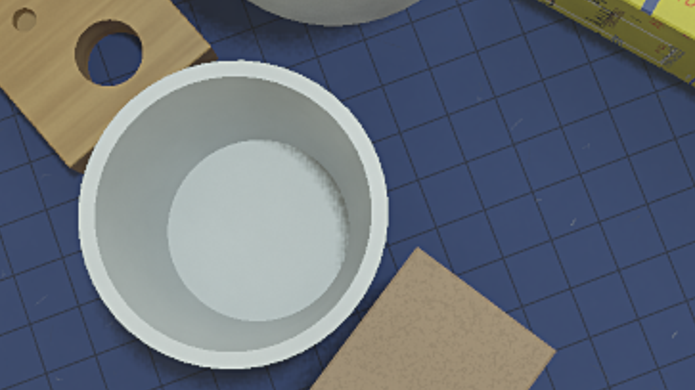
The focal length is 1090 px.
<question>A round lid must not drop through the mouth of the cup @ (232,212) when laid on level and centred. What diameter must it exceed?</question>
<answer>0.084 m.</answer>
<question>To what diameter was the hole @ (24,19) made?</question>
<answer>0.009 m.</answer>
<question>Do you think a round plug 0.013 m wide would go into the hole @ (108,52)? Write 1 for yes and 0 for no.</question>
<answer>1</answer>
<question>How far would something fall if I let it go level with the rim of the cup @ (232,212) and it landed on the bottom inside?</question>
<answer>0.068 m.</answer>
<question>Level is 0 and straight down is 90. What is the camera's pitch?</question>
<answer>83 degrees.</answer>
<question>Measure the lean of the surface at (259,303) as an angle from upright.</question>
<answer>90 degrees.</answer>
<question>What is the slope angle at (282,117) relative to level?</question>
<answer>83 degrees.</answer>
